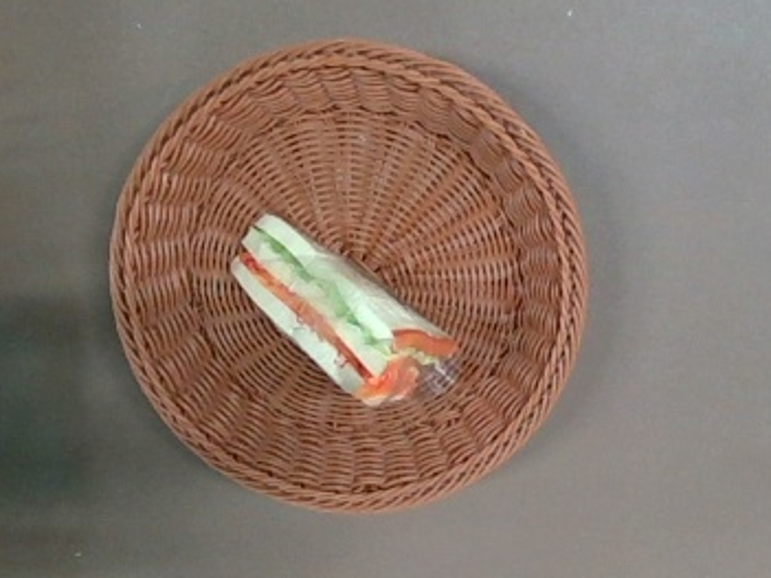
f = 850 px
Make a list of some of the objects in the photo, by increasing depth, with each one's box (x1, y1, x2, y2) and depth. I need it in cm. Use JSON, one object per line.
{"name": "wrapped sandwich", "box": [231, 215, 457, 407], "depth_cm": 46.4}
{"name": "brown wicker basket", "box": [110, 40, 586, 512], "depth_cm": 53.8}

